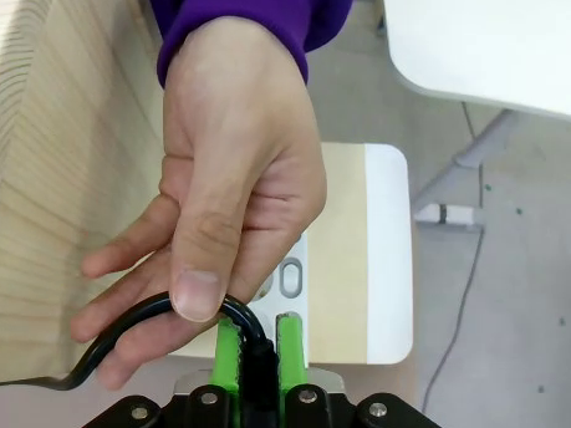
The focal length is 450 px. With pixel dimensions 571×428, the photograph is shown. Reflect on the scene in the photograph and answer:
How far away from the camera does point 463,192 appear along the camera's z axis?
1.415m

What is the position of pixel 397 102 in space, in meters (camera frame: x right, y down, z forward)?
(0.386, -0.379, 1.477)

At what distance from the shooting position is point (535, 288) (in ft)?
4.374

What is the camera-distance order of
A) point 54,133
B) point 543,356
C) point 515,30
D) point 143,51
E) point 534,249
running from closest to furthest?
point 54,133 → point 143,51 → point 515,30 → point 543,356 → point 534,249

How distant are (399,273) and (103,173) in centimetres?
27.2

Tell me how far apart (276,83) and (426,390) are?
1.285 meters

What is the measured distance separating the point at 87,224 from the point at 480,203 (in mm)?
1425

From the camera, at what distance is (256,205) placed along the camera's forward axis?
180 millimetres

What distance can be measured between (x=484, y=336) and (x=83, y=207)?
1368 mm

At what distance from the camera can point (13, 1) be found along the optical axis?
109mm

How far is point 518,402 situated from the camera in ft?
4.028

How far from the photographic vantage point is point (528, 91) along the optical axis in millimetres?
520

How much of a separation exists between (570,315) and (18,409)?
1.581 m

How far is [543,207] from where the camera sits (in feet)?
4.639

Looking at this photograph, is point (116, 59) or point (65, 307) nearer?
point (65, 307)

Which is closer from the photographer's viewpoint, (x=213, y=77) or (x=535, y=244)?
(x=213, y=77)

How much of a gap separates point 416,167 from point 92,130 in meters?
1.335

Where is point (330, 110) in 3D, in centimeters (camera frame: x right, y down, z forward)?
(15.0, -34.1, 145.1)

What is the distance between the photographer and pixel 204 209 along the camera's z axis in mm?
146

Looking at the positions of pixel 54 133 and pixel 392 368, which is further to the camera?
pixel 392 368

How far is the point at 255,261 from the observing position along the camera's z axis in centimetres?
18.0

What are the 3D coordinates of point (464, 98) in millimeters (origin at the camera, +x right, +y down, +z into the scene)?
(224, -142, 518)

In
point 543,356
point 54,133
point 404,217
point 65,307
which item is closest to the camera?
point 54,133
